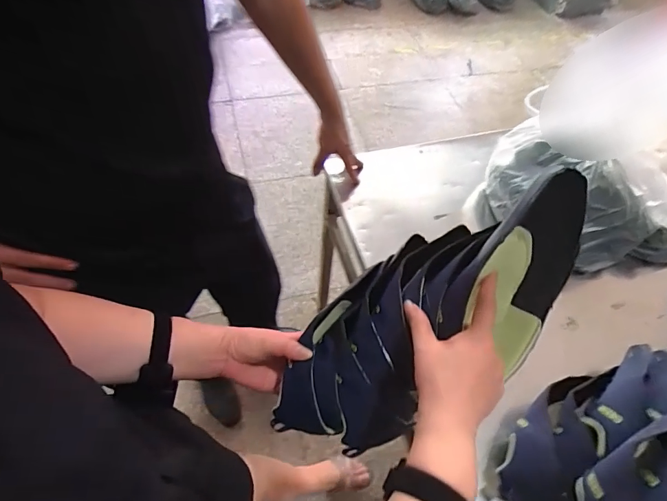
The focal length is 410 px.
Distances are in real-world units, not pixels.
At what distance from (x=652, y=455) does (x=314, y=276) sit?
1.261 meters

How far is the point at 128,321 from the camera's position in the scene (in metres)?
0.474

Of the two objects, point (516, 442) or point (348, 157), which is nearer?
point (516, 442)

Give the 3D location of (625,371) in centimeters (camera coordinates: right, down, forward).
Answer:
(43.0, 17.8, 60.9)

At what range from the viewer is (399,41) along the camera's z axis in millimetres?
2445

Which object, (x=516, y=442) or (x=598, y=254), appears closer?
(x=516, y=442)

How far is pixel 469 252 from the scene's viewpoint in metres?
0.423

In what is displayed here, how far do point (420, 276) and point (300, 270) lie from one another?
120.9 centimetres

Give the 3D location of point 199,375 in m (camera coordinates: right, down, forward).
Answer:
(-0.164, 0.152, 0.502)

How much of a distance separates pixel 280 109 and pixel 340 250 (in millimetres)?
1471

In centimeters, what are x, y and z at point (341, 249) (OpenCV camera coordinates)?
(1.9, -0.3, 101.5)

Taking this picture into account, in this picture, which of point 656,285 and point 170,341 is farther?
point 656,285

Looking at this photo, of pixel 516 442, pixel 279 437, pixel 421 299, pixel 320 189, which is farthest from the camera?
pixel 320 189

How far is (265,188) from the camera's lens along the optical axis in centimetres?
192.5

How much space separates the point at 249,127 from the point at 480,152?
5.018 ft

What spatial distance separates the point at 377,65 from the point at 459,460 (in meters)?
2.521

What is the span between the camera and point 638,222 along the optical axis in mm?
715

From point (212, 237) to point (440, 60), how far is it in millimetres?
2165

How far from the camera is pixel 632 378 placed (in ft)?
1.967

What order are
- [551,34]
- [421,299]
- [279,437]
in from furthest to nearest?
[551,34]
[279,437]
[421,299]

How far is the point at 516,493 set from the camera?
0.541 metres

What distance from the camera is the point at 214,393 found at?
4.348ft

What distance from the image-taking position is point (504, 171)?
2.754 ft
